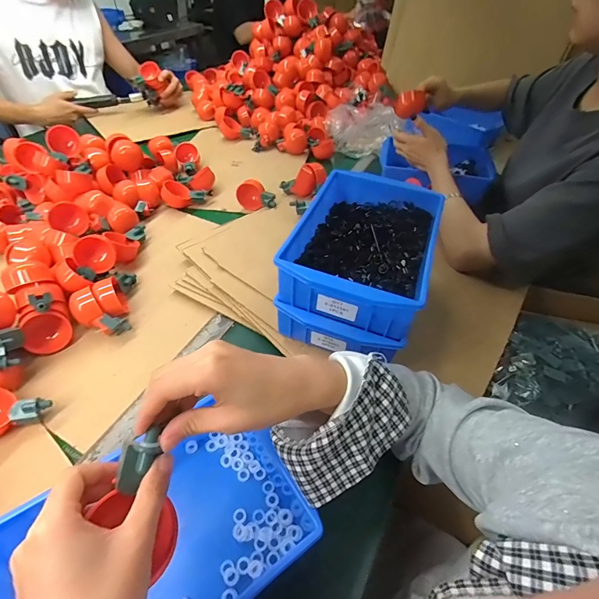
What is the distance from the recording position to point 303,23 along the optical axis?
1189mm

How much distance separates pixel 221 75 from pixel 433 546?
5.203 ft

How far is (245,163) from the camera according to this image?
3.091 feet

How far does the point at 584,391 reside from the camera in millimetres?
478

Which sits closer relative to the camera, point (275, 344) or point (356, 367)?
point (356, 367)

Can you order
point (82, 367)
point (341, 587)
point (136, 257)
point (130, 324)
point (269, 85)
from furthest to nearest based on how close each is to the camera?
point (269, 85) → point (136, 257) → point (130, 324) → point (82, 367) → point (341, 587)

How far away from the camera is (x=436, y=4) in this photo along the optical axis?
3.634 feet

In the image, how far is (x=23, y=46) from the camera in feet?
3.382

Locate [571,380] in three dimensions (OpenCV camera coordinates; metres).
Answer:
(0.387, 0.115, 0.484)

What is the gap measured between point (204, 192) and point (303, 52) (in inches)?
29.39

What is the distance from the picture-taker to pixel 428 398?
354mm

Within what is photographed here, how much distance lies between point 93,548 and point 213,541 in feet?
0.626

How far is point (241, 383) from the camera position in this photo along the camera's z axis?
0.230 metres

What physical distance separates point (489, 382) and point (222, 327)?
40.7 centimetres

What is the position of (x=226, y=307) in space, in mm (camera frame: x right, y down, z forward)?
(-119, 12, 559)

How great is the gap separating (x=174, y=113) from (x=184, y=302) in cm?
98.3

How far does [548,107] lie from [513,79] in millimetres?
202

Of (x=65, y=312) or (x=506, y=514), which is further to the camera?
(x=65, y=312)

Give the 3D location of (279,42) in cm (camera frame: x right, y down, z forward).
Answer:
(-6.7, -88.6, 117.5)

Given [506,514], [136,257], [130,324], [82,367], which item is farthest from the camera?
[136,257]

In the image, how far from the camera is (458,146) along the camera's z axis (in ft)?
3.202

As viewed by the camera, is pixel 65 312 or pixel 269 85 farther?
pixel 269 85

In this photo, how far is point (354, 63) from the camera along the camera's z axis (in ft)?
4.072
